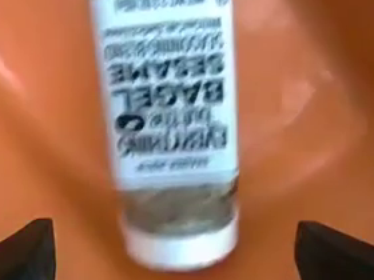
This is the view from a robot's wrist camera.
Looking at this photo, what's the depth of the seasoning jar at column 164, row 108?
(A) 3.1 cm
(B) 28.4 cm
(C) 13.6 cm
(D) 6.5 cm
(C)

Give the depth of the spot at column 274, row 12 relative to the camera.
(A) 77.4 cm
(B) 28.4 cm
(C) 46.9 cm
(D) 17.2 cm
(D)

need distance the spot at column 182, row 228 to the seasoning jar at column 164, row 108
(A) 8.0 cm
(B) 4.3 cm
(B)

